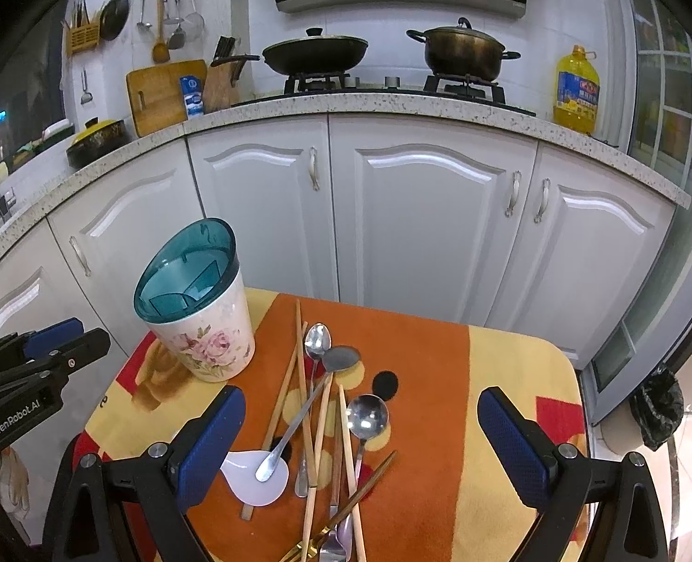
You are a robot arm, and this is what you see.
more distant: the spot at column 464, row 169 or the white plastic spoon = spot at column 464, row 169
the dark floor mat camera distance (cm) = Not in view.
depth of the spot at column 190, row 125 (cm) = 62.2
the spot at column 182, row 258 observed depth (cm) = 29.2
